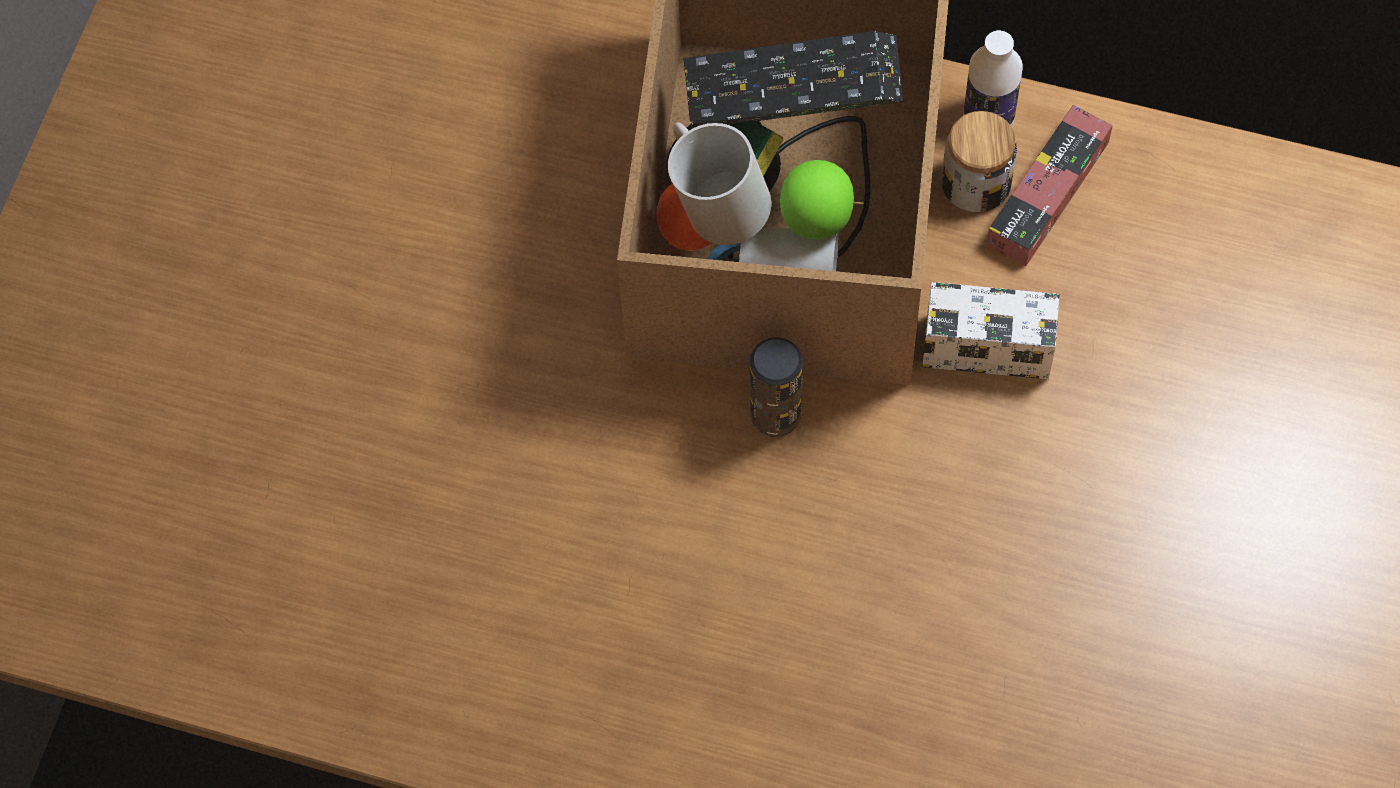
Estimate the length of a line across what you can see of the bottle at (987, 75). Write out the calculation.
True size ≈ 5.6 cm
Endpoints: (968, 72), (1020, 81)
Apparent size = √((1020 - 968)² + (81 - 72)²) = 53 px
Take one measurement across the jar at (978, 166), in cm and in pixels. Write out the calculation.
True size ≈ 11.1 cm
Endpoints: (973, 211), (985, 111)
Apparent size = √((985 - 973)² + (211 - 111)²) = 101 px
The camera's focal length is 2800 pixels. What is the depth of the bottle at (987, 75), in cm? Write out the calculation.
Depth = focal length × true size / apparent size = 2800 × 5.6 / 53 = 295.8 cm
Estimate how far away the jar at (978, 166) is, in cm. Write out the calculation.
Depth = focal length × true size / apparent size = 2800 × 11.1 / 101 = 307.7 cm
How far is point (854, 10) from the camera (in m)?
3.014
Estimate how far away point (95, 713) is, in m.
3.640
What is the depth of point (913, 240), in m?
3.005
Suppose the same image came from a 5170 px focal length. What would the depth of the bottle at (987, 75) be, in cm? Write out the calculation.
Depth = focal length × true size / apparent size = 5170 × 5.6 / 53 = 546.3 cm
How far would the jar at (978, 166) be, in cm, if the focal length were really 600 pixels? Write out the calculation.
Depth = focal length × true size / apparent size = 600 × 11.1 / 101 = 65.9 cm
